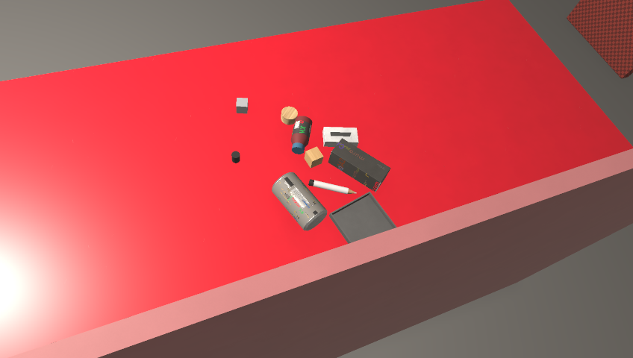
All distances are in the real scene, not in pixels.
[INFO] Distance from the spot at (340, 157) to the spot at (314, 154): 63 mm
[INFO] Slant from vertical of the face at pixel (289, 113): 90°
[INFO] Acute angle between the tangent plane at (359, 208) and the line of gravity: 90°
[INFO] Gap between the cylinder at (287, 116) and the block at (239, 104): 85 mm
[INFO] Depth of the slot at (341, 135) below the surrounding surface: 17 mm
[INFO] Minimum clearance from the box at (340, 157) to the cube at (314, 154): 16 mm
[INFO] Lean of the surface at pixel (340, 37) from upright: 90°
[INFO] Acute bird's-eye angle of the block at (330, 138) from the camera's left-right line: 4°
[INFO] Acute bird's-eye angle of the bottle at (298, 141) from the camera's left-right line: 82°
